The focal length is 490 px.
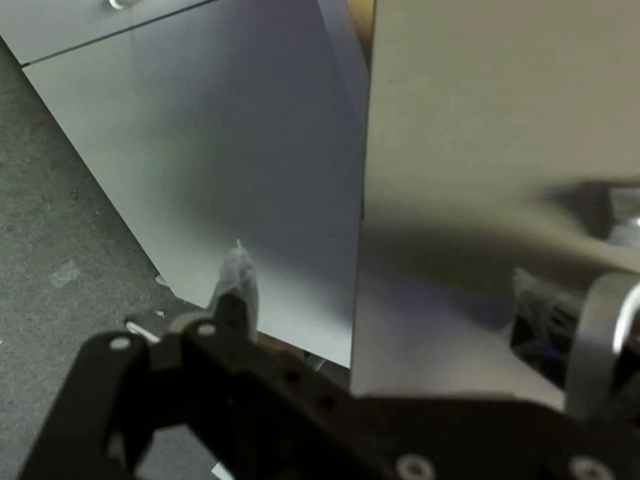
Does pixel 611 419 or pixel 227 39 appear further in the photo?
pixel 227 39

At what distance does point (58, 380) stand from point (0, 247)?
1.117 ft

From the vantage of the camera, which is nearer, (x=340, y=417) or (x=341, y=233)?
(x=340, y=417)

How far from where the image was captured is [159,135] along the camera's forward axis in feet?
2.20

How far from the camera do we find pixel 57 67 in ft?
2.36

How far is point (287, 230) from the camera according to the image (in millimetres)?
639

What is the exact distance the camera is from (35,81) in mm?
804

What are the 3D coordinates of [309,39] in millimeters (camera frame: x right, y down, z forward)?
(-9, -167, 407)

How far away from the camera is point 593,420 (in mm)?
84

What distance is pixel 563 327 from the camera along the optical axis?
0.451ft

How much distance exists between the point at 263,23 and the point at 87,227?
2.605 ft

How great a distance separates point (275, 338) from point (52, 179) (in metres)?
0.57

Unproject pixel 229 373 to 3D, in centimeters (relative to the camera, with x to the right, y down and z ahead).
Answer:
(-1.8, 2.6, 9.5)

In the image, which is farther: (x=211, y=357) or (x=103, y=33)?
(x=103, y=33)

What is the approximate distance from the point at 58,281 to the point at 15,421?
31.8 cm

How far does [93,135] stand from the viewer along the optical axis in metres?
0.81

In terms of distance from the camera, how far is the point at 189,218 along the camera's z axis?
0.80 meters

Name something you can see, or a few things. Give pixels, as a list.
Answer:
- handle [601, 343]
